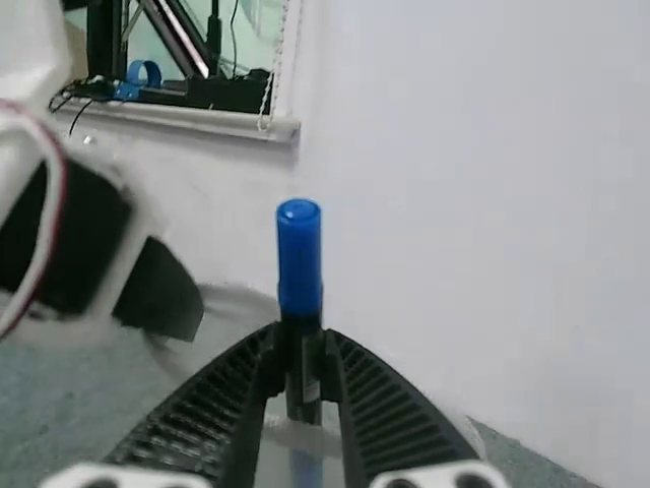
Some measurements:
The distance from the camera to point (x=350, y=137) is 52.8 centimeters.
The distance from the camera to point (x=546, y=158) is 39.3 centimeters.
The distance from the camera to point (x=425, y=217) is 48.2 centimeters.
The distance from the camera to point (x=414, y=256) is 50.1 centimeters.
